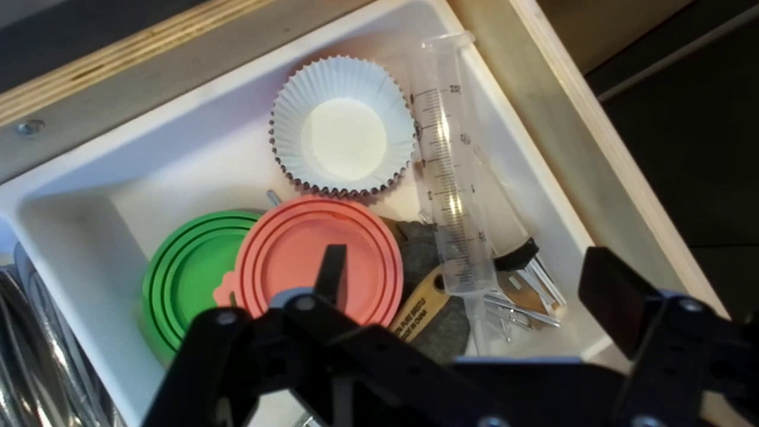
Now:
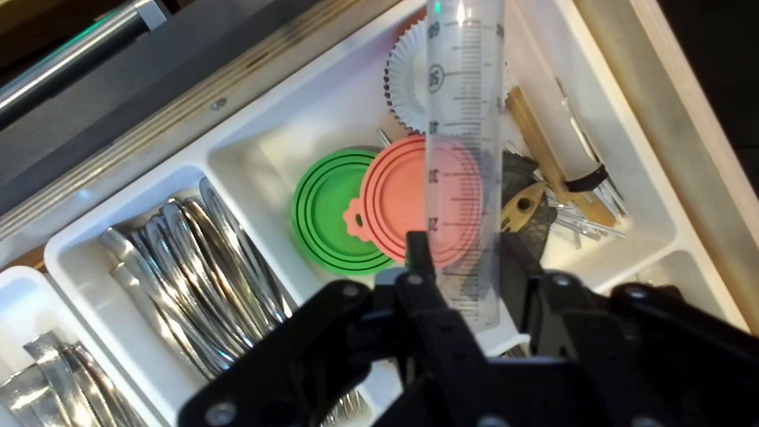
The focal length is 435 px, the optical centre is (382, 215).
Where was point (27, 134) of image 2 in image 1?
out of view
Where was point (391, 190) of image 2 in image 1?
[278, 261]
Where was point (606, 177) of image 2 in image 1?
[536, 253]
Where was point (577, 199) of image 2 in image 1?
[503, 284]
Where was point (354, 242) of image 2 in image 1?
hidden
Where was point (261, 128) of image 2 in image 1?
[112, 179]
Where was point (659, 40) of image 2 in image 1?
[572, 88]
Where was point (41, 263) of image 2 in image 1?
out of view
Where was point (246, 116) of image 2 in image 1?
[83, 156]
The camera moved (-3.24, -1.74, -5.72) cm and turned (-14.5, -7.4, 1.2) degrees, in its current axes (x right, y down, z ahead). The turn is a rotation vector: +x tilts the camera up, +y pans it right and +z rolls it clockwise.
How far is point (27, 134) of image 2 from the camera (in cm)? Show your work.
Match in image 1: out of view, so can't triangulate
Estimated depth ~ 19.8 cm
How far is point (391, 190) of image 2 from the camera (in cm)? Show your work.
Match in image 1: (278, 261)
Lens distortion: small
Corrected for the turn = (278, 261) rotated by (14.5, 7.4, -1.2) degrees = (336, 152)
Disparity in x = 336 - 391 = -55 px
Pixels from centre = 336 - 382 = -46 px
Depth = (focal length * move right - pixels from centre * move ahead) / disparity = (435 * (-3.24) - (-46) * (-5.72)) / (-55) = (-1409.4 - 263.12) / (-55) = -1672.52 / (-55) = 30.4 cm
